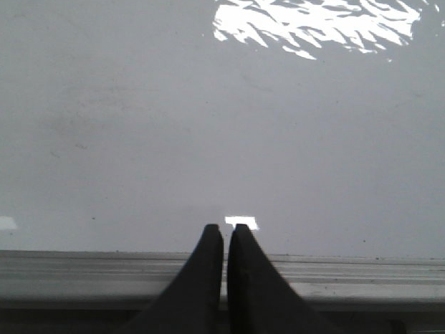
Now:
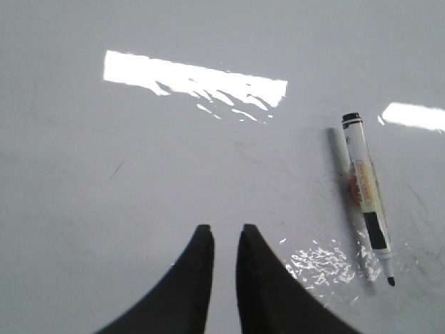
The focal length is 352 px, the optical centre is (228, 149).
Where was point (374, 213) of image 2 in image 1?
out of view
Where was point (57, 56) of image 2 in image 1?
out of view
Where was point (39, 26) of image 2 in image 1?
out of view
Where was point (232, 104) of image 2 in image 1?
out of view
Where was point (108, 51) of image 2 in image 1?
out of view
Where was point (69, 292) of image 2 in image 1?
[249, 137]
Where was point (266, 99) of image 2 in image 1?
out of view
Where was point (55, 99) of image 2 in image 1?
out of view
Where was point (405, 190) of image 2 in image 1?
out of view
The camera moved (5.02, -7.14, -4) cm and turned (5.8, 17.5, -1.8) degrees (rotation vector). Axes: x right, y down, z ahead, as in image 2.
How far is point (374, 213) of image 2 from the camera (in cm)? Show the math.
Same point in image 1: out of view, so can't triangulate
Depth ≈ 27.6 cm
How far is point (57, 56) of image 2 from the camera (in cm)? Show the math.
Same point in image 1: out of view, so can't triangulate
Depth ≈ 22.5 cm
